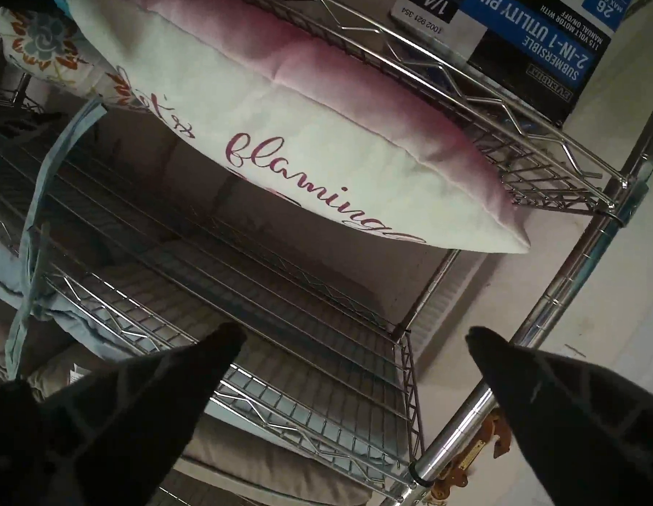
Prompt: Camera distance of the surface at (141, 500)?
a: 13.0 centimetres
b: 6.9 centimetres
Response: b: 6.9 centimetres

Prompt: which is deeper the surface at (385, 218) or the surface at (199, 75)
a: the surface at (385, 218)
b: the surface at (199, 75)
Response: a: the surface at (385, 218)

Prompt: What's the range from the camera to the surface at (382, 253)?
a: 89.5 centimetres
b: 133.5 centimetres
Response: a: 89.5 centimetres

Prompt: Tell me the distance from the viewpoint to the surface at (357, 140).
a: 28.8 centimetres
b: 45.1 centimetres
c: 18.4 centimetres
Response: a: 28.8 centimetres

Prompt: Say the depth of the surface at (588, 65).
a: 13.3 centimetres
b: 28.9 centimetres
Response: b: 28.9 centimetres

